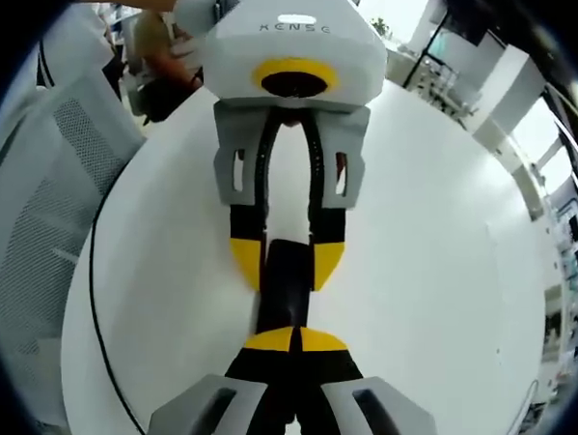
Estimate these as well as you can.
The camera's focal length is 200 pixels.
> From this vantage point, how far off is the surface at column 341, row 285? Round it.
0.17 metres
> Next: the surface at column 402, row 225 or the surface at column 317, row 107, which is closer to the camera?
the surface at column 317, row 107
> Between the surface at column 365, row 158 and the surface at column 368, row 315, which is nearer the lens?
the surface at column 368, row 315
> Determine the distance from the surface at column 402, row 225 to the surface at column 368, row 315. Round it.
0.11 metres
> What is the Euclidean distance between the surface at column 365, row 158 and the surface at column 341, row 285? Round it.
0.17 metres
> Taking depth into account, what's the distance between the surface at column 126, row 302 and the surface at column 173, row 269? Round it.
0.06 metres
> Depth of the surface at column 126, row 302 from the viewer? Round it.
0.13 metres
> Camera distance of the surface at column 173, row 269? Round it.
0.15 metres
